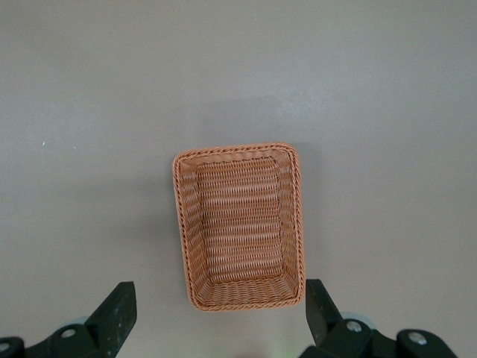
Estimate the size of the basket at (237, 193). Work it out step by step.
True size: about 33.8 cm
Opposite edges: (234, 146), (247, 308)
Apparent size = sqrt((247 - 234)^2 + (308 - 146)^2) = 163 px
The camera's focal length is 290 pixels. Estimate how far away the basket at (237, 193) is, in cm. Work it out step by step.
Distance = focal length * true size / apparent size = 290 * 33.8 / 163 = 60.1 cm
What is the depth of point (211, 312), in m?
0.669
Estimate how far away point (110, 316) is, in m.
0.119
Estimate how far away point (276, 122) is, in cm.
59.9
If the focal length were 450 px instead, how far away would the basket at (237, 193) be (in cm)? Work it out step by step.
Distance = focal length * true size / apparent size = 450 * 33.8 / 163 = 93.3 cm
